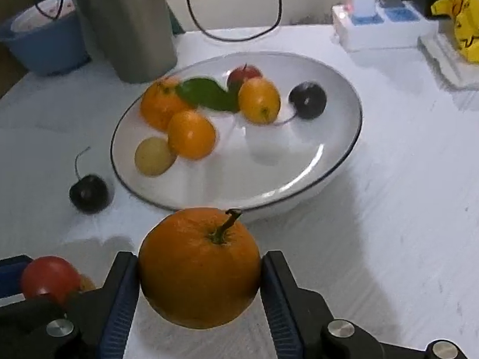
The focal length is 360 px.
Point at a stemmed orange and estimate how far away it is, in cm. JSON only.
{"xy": [200, 267], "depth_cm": 10.5}
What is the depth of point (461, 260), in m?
0.150
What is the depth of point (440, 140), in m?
0.212
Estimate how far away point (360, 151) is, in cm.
22.8
